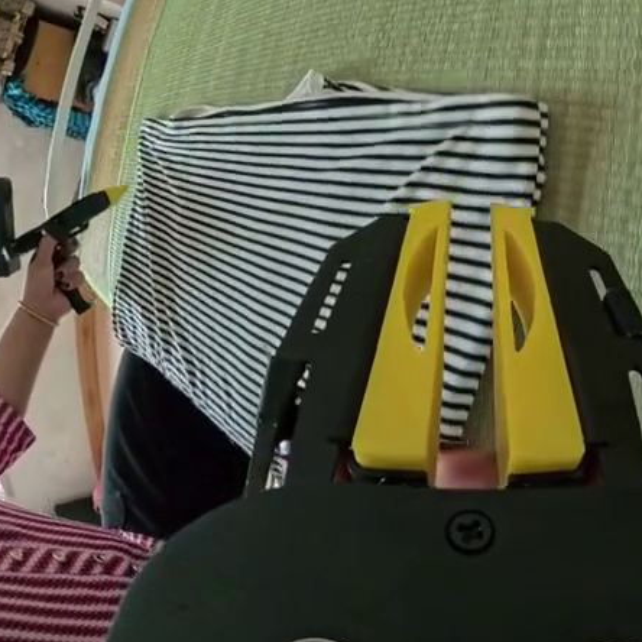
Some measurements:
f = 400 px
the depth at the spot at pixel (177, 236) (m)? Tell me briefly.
0.455 metres from the camera.
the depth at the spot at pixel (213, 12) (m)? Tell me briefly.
0.423 metres from the camera.
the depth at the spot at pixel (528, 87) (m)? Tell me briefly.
0.165 metres from the camera.
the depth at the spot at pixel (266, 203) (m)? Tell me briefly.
0.327 metres from the camera.
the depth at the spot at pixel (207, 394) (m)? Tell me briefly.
0.431 metres from the camera.
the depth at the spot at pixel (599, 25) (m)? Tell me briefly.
0.129 metres from the camera.
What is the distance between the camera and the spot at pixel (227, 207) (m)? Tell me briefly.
Approximately 0.374 metres.
